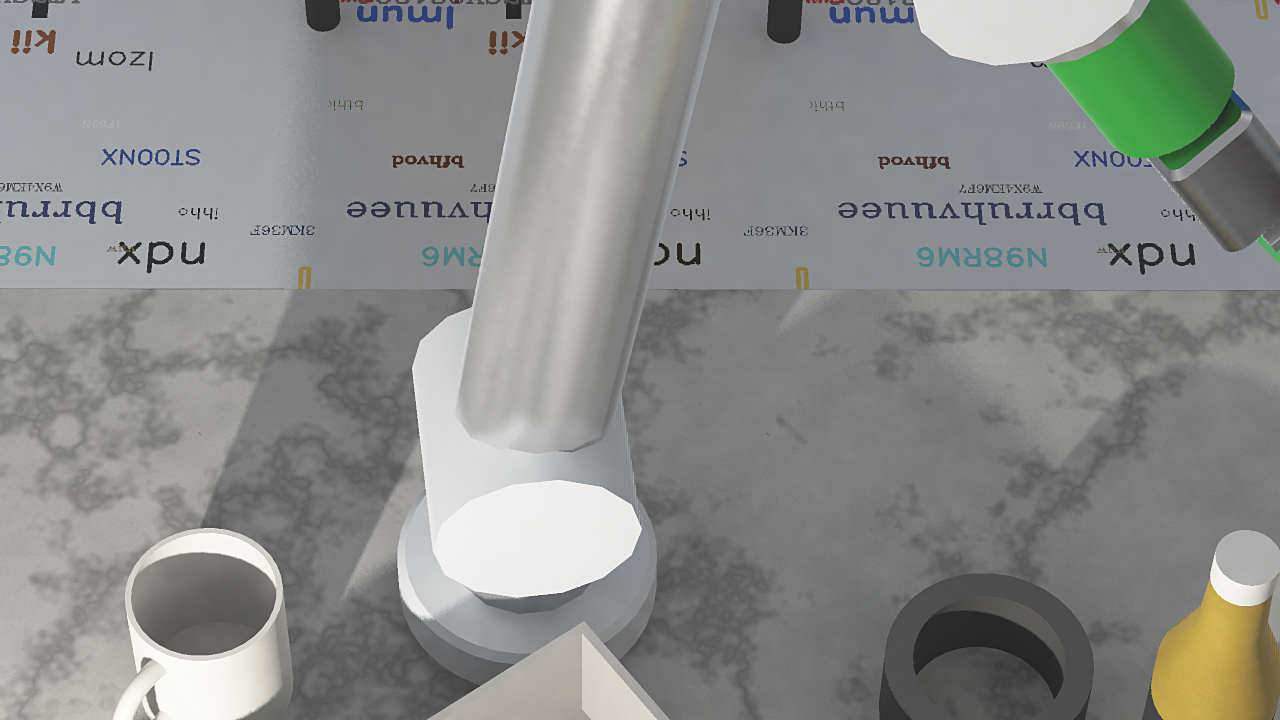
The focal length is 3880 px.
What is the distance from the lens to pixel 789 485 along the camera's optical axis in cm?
204.3

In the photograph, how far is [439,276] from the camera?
3.04 metres

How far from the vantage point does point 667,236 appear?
10.076 feet

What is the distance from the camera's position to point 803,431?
2.06m

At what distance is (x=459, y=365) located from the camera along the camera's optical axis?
1880 millimetres

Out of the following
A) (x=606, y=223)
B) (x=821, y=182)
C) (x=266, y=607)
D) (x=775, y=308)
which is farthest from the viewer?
(x=821, y=182)

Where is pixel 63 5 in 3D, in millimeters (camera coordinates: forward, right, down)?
(3205, -477, -293)

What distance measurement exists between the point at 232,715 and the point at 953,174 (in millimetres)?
1317

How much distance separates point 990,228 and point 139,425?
1.17m

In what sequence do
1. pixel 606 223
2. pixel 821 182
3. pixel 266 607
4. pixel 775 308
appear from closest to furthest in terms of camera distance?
pixel 606 223, pixel 266 607, pixel 775 308, pixel 821 182

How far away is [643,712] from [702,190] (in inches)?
49.44

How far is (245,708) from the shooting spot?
1.92 m

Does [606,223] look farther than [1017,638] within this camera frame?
No

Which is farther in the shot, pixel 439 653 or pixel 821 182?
pixel 821 182

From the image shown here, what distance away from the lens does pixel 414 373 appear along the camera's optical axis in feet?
6.31

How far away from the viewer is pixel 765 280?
3.05 m

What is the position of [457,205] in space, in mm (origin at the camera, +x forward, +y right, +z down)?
(3087, -145, -123)

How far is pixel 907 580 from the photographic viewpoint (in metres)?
2.01

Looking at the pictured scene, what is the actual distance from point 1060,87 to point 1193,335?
1084 mm

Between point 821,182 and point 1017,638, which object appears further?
point 821,182

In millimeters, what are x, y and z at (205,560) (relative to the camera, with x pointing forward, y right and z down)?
(1937, -217, 100)

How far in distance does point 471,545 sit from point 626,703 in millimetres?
113

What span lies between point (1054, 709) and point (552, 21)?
0.49 metres
